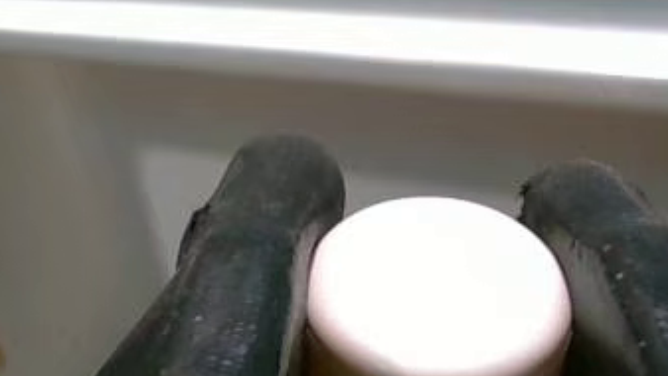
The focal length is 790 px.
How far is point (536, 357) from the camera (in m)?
0.07
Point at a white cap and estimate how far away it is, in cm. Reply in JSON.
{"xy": [437, 297], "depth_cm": 7.6}
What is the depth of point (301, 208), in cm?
8.1
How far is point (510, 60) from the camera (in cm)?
14.6
